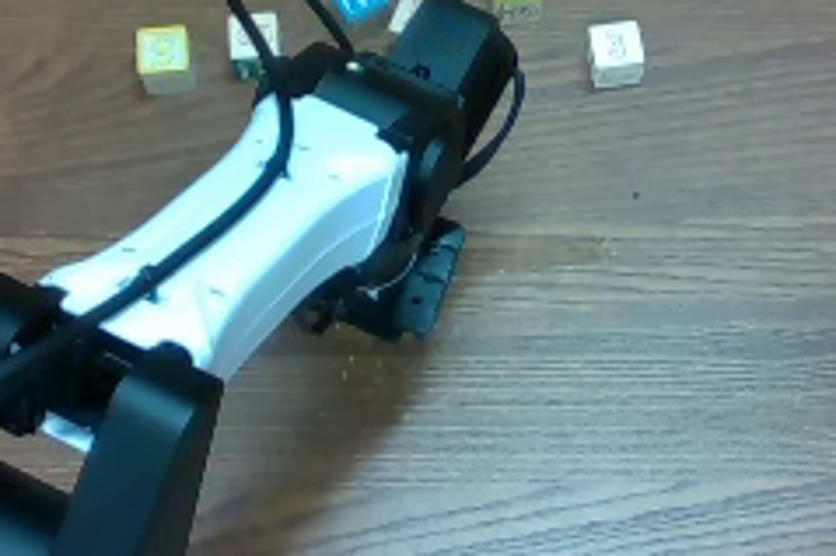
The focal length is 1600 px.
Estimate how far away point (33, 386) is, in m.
0.521
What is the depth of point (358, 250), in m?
0.638
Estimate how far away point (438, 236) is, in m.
0.838
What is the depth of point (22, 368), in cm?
51.8
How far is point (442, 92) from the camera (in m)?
0.665
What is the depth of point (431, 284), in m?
0.830
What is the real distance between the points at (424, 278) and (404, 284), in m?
0.012
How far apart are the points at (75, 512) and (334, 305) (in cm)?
34.9
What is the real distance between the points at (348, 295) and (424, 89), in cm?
17.7
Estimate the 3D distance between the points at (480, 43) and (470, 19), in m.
0.013
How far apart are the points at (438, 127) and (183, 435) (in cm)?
22.9
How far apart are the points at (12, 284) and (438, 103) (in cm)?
21.9
